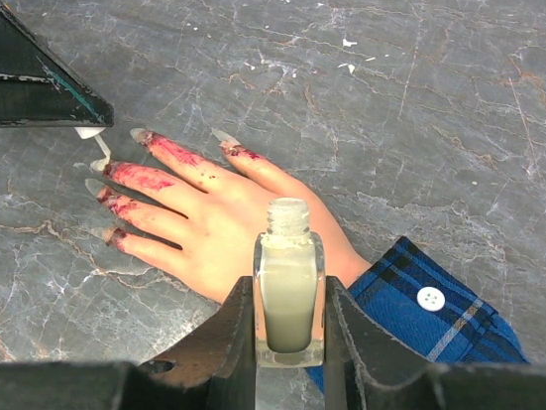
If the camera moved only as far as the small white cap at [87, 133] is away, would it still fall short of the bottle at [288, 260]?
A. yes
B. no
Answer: B. no
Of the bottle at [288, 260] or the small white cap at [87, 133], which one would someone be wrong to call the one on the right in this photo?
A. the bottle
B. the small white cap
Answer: B. the small white cap
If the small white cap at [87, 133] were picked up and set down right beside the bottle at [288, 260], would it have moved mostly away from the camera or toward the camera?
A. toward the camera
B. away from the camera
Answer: A. toward the camera
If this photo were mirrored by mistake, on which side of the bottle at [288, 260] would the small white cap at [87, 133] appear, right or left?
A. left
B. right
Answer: B. right
